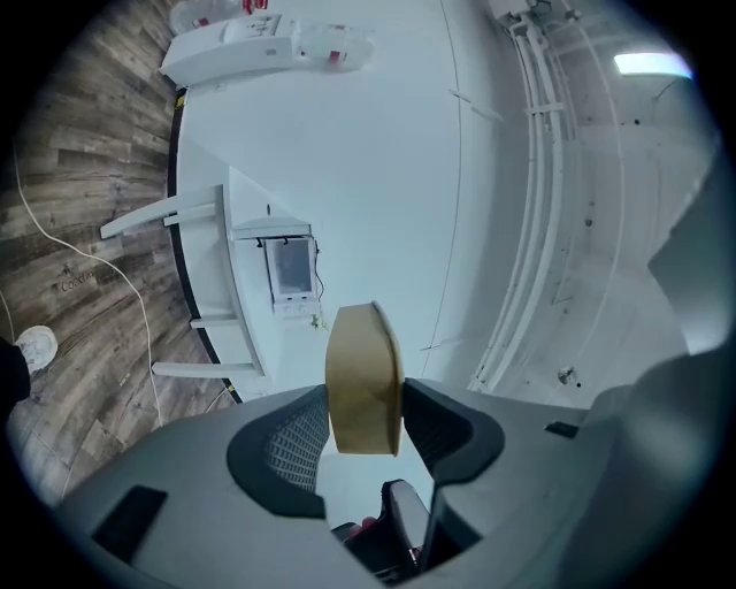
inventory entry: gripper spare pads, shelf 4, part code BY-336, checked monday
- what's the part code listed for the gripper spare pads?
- BY-336
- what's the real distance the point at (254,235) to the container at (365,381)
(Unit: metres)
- 0.56 m
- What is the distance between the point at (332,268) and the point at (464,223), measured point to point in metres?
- 1.31 m
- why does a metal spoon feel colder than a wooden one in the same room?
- metal conducts heat away from your hand faster than wood does.
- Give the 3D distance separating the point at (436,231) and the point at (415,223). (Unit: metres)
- 0.23 m
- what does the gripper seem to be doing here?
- holding up a tan, block-like object
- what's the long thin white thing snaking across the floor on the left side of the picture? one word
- cable
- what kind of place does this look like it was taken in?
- it's an indoor room with white walls and a wood-look floor.
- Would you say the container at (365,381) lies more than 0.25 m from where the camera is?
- no
